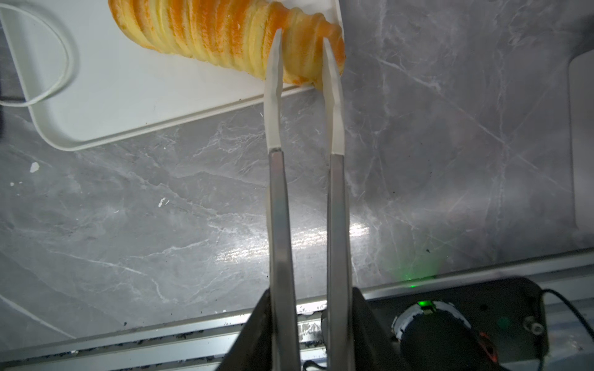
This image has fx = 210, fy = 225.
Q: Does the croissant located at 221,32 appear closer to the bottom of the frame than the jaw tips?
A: No.
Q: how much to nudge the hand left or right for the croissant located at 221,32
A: Probably 0.065 m left.
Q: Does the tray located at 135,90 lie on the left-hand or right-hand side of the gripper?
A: I'm going with left.
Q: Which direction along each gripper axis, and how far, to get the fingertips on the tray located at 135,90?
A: The gripper should go 0.169 m left, 0.069 m up and 0.158 m forward.
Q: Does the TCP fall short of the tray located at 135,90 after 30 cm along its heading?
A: No.
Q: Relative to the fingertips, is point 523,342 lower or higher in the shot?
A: Point 523,342 is lower in the shot.
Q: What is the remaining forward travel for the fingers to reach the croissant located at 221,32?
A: About 0.125 m along the axis.
